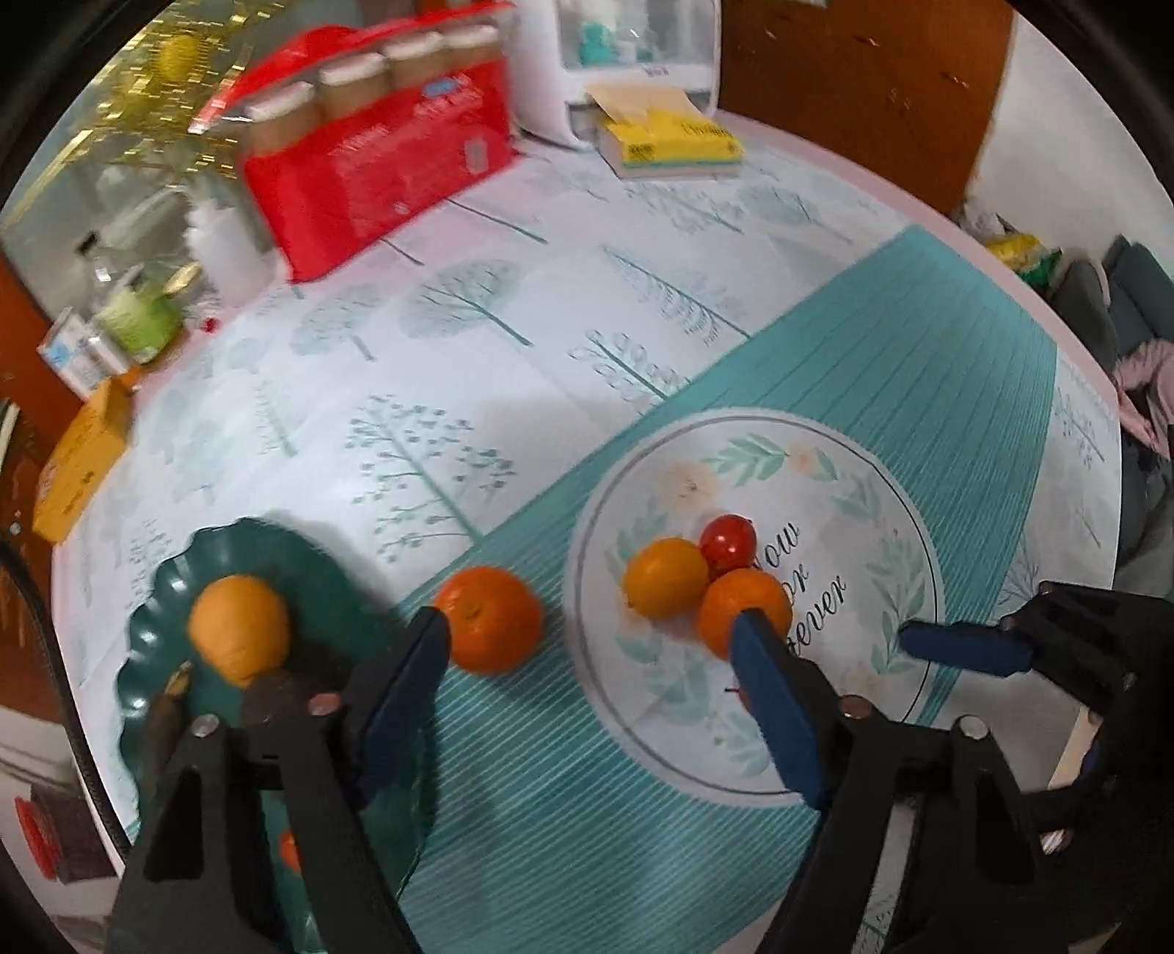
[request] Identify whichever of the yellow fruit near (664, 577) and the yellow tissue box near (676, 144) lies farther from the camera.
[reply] The yellow tissue box.
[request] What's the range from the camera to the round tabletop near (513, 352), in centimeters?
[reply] 26.8 cm.
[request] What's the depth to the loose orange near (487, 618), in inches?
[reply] 6.4 in.
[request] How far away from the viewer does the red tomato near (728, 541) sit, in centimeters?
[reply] 18.4 cm.
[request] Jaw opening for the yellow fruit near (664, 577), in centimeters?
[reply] 3.3 cm.
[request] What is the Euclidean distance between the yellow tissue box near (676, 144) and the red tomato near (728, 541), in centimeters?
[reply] 39.9 cm.
